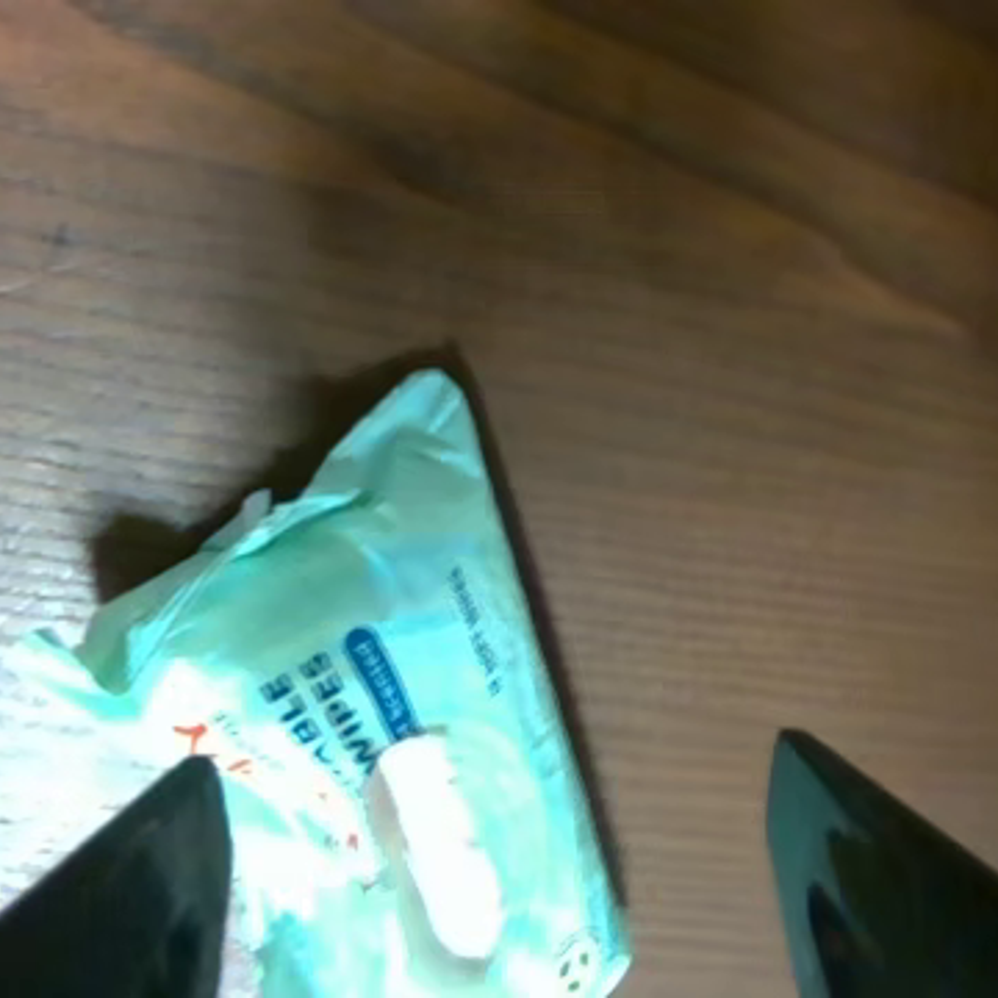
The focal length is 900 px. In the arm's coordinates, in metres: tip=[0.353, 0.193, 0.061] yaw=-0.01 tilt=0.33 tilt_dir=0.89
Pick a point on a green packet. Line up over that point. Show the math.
Green packet: at (322, 661)
Where the gripper would land: (424, 691)
Error right in the picture: about -0.014 m
Error up in the picture: about 0.006 m
Picture right, in the arm's axes = (cos(yaw), sin(yaw)) = (cos(-0.01), sin(-0.01)) = (1.000, -0.010)
Picture up, in the arm's axes = (-sin(yaw), cos(yaw)) = (0.010, 1.000)
Move = error right * picture right + error up * picture up = -0.014 * (1.000, -0.010) + 0.006 * (0.010, 1.000) = (-0.014, 0.006) m
New position = tip + move = (0.353, 0.193) + (-0.014, 0.006) = (0.339, 0.199) m
Length of the move = sqrt((-0.014)^2 + 0.006^2) = 0.015 m
Lined up already (within 0.02 m)? 0.015 < 0.02, so yes
